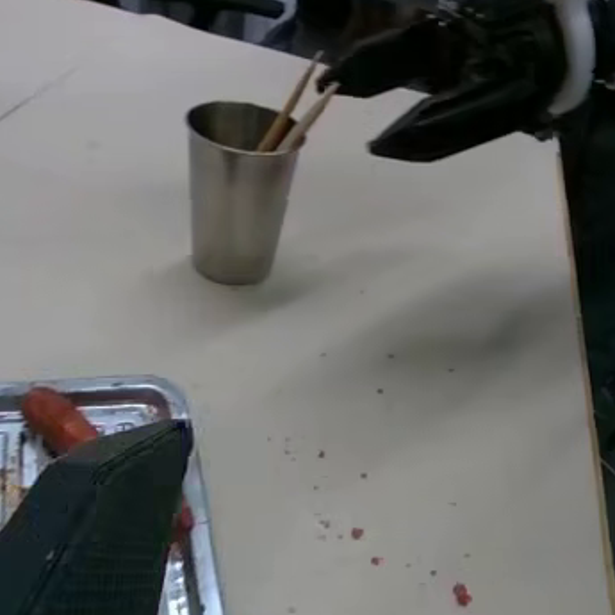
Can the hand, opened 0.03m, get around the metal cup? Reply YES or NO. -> NO
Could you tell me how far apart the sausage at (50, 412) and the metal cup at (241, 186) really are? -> 0.154m
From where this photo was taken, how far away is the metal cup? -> 0.363m
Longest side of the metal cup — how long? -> 0.098m
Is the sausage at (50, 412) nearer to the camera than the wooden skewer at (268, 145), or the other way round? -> the sausage
